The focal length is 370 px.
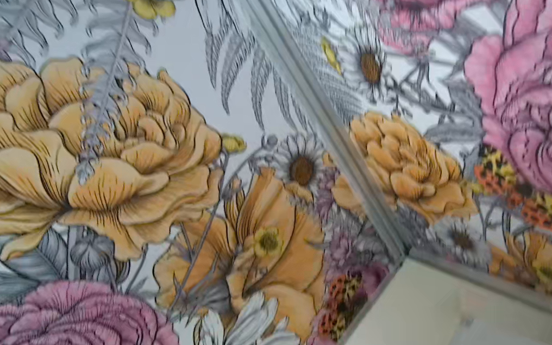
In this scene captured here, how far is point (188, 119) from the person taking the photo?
0.623 meters

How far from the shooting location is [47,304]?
57.6 cm

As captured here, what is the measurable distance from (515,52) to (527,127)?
0.090m

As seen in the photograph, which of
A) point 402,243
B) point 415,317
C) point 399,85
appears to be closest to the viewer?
point 399,85

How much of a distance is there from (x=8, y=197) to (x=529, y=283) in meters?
0.772

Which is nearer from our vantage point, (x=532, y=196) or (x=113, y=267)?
(x=532, y=196)

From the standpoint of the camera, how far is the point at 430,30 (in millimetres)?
399

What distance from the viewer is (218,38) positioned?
0.628 metres

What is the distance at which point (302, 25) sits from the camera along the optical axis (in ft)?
1.935

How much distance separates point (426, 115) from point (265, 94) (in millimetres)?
293

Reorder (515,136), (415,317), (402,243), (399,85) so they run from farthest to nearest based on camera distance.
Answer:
1. (402,243)
2. (415,317)
3. (399,85)
4. (515,136)

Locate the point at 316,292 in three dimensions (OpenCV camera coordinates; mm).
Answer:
(89, 232, 752)

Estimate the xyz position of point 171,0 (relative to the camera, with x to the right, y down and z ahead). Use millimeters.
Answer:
(-146, -240, 596)

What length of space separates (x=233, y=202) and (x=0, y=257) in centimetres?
29.9

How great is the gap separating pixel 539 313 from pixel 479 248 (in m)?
0.135

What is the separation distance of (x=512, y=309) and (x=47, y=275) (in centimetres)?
70.4

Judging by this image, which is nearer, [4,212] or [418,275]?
[4,212]

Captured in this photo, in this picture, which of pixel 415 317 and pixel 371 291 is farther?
pixel 371 291

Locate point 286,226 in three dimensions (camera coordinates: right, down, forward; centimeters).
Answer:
(2.7, 9.8, 71.1)

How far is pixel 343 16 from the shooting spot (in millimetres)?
502

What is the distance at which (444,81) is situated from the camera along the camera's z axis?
1.410ft

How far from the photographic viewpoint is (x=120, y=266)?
0.607 m

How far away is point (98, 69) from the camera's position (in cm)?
57.0
